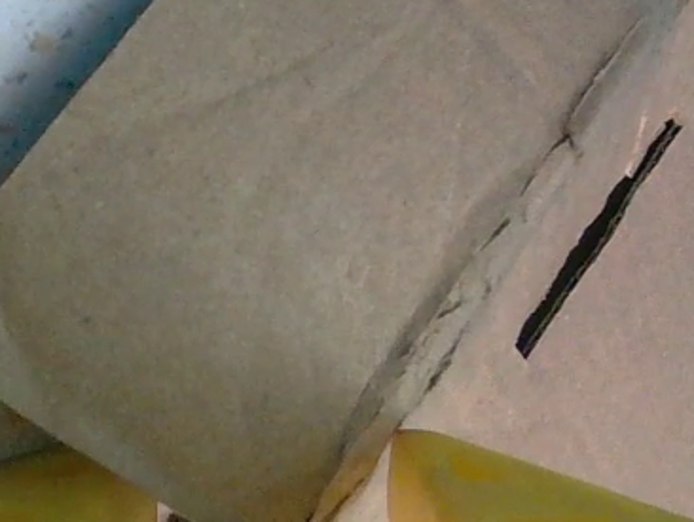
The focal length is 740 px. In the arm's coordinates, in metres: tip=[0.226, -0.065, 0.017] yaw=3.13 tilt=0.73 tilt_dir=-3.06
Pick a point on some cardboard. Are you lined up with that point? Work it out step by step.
Cardboard: at (344, 152)
Where the gripper would land if it went straight down: (230, 438)
Error right in the picture ≈ 0.002 m
Error up in the picture ≈ 0.044 m
Picture right, in the arm's axes = (cos(yaw), sin(yaw)) = (cos(3.13), sin(3.13)) = (-1.000, 0.012)
Picture up, in the arm's axes = (-sin(yaw), cos(yaw)) = (-0.012, -1.000)
Move = error right · picture right + error up · picture up = 0.002 · (-1.000, 0.012) + 0.044 · (-0.012, -1.000) = (-0.003, -0.044) m
New position = tip + move = (0.226, -0.065) + (-0.003, -0.044) = (0.223, -0.109) m
Length of the move = √((-0.003)² + (-0.044)²) = 0.044 m
Lined up (within 0.02 m)? 0.044 ≥ 0.02, so no
